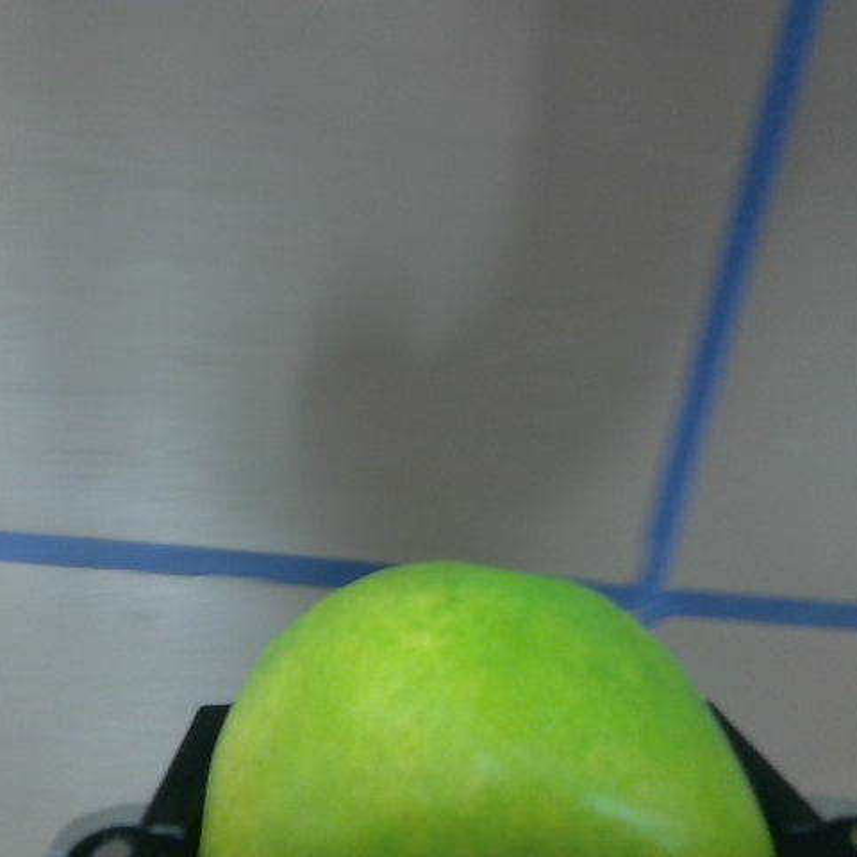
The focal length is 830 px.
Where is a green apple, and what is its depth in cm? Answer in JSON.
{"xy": [452, 709], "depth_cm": 11.0}
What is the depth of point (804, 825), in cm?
10.4
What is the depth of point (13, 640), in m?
0.262
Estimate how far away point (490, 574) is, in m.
0.136
